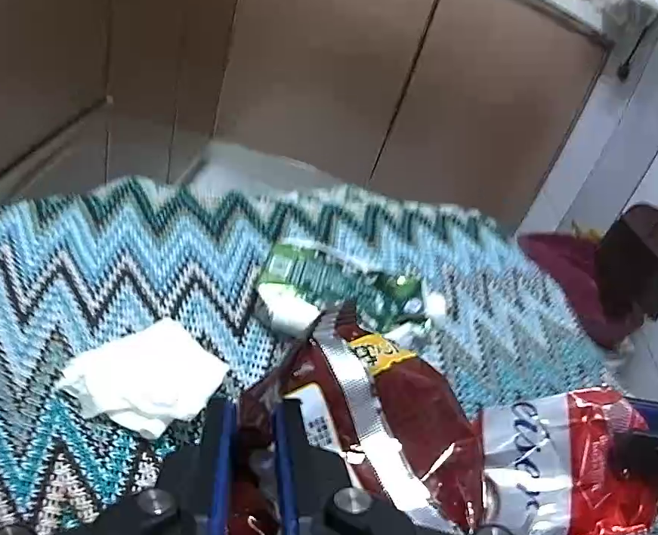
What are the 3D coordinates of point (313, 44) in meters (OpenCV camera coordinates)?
(-0.023, -0.545, 1.044)

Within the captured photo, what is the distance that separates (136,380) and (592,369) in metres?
0.364

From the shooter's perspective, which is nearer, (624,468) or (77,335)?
(624,468)

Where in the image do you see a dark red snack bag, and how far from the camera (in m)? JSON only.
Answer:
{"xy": [405, 409], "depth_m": 0.137}

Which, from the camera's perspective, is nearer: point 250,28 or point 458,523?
point 458,523

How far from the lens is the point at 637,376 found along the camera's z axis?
795 millimetres

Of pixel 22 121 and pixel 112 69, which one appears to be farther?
pixel 112 69

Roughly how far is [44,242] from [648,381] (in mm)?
1006

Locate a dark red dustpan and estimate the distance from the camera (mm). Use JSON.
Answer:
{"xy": [639, 258], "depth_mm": 732}

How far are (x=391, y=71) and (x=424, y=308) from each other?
925mm

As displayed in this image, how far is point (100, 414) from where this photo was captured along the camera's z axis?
0.203 m

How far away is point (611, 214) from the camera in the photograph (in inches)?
39.01

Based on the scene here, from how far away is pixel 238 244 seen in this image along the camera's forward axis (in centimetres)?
33.0

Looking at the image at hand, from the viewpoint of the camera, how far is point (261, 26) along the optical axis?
1023 mm

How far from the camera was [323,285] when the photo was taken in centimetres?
29.7

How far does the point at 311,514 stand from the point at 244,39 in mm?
1165

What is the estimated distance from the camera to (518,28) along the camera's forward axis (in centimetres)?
94.5

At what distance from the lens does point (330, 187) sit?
1289 millimetres

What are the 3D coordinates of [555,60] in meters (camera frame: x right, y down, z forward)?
(0.581, -0.509, 0.976)

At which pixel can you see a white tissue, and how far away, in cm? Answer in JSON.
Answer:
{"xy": [148, 378], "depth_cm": 21.3}
